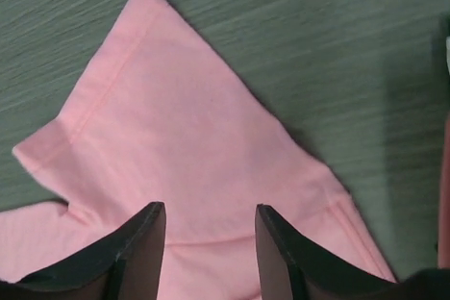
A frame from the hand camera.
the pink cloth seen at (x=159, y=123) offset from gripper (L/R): 36 mm to the left.
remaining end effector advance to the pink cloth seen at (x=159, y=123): 105 mm.
